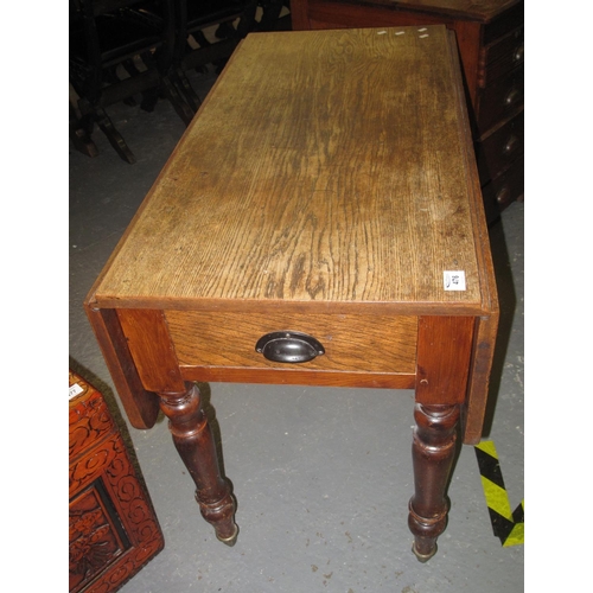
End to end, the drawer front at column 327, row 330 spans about 0.4 m.
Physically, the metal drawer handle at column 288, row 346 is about 0.1 m in length.
